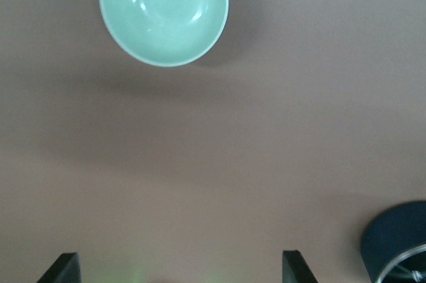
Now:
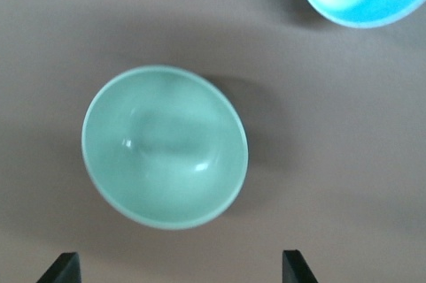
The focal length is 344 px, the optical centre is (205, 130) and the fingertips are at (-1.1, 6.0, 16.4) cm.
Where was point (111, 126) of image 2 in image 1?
out of view
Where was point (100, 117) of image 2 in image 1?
out of view
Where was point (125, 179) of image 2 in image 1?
[134, 28]
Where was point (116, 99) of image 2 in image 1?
out of view
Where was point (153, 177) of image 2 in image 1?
[156, 28]
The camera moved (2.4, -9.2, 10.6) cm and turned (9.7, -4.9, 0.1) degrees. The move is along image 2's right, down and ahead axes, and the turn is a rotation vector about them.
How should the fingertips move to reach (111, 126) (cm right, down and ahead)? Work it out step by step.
Same point in image 1: out of view, so can't triangulate
Depth ≈ 29.9 cm
Right of the camera = (x − centre x) × depth / focal length = (111 − 205) × 29.9 / 344 = -8.2 cm
Down from the camera = (y − centre y) × depth / focal length = (126 − 130) × 29.9 / 344 = -0.3 cm
Offset = (right, down, depth) − fingertips = (-8.2, -0.3, 29.9) − (-1.1, 6.0, 16.4) = (-7.1, -6.3, 13.5) cm
Between the fingers? no
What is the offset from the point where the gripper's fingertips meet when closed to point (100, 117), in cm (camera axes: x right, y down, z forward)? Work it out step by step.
Same point in image 1: out of view, so can't triangulate
Depth ≈ 28.7 cm
Right of the camera = (x − centre x) × depth / focal length = (100 − 205) × 28.7 / 344 = -8.8 cm
Down from the camera = (y − centre y) × depth / focal length = (117 − 130) × 28.7 / 344 = -1.1 cm
Offset = (right, down, depth) − fingertips = (-8.8, -1.1, 28.7) − (-1.1, 6.0, 16.4) = (-7.7, -7.1, 12.3) cm
Between the fingers? no
